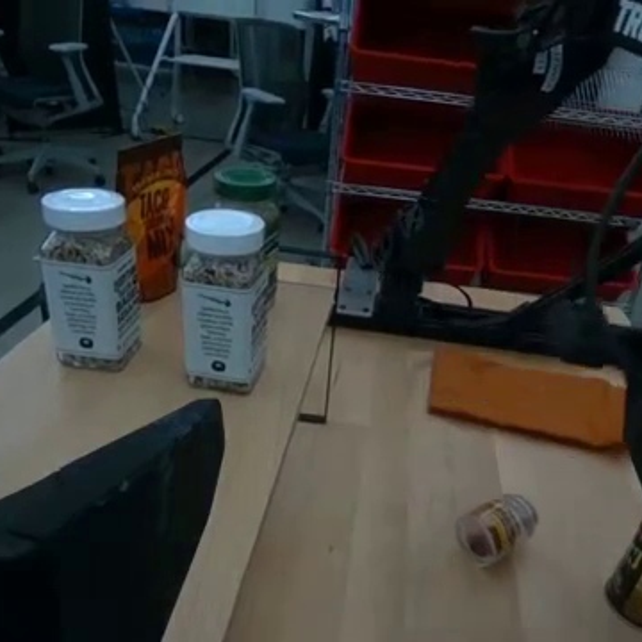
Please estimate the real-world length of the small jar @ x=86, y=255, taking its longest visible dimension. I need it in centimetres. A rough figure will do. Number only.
11
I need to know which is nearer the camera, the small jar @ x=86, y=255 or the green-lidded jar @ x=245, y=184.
small jar
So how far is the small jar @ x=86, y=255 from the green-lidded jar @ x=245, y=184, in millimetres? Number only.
116
